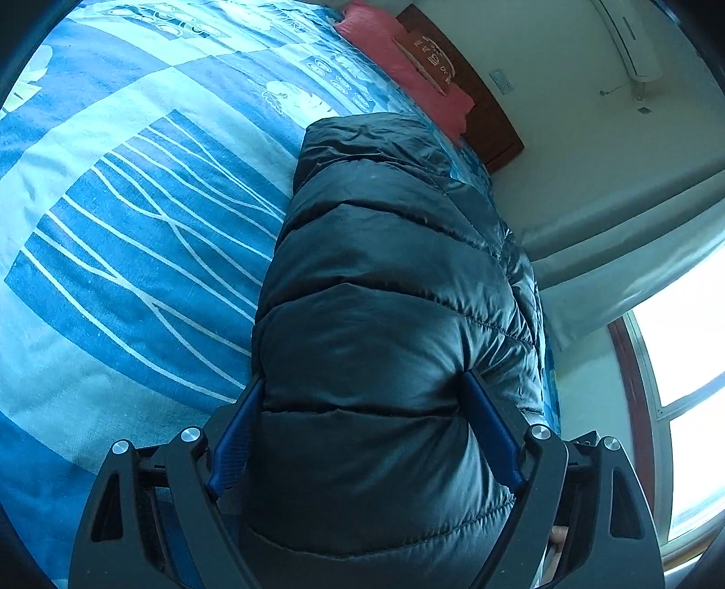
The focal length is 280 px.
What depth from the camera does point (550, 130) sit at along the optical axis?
4.042 feet

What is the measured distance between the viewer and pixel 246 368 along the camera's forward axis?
0.355 ft

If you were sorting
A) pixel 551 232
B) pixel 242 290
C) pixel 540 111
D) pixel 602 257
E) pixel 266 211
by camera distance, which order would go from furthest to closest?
pixel 540 111
pixel 551 232
pixel 602 257
pixel 266 211
pixel 242 290

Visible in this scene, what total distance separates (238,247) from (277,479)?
10.5 centimetres

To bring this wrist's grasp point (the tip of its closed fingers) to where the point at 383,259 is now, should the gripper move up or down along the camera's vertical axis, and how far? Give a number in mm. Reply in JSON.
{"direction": "up", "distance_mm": 52}

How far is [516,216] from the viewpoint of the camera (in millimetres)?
1171

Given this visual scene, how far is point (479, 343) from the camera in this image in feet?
0.361

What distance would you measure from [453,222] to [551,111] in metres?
1.913

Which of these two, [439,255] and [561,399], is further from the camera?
[561,399]

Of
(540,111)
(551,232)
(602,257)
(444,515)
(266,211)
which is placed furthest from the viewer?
(540,111)

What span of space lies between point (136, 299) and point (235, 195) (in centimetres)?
8.1

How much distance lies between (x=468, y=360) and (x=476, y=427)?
0.028 meters

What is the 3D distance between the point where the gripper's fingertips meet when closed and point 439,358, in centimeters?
4.5

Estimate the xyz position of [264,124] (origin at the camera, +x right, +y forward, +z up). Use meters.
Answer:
(-0.078, 0.170, 0.138)

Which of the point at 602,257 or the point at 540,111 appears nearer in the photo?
the point at 602,257

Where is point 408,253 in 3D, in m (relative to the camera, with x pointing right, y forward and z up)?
(0.017, 0.110, 0.020)

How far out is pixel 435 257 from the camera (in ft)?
0.373

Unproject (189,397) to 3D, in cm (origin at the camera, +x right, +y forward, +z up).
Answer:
(-6.6, 8.4, -3.5)

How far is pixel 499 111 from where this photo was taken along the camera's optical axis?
119.9cm

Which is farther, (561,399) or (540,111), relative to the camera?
(540,111)

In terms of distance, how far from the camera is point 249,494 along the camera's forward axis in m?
0.078

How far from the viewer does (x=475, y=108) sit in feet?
3.924

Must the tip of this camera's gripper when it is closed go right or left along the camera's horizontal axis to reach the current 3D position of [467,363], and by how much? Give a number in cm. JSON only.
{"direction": "right", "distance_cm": 4.1}

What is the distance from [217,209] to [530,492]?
0.166 meters

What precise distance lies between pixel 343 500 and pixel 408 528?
0.024 metres

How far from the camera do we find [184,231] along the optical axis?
103 mm

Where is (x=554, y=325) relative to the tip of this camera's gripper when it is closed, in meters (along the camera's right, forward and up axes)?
(0.592, 0.600, -0.029)
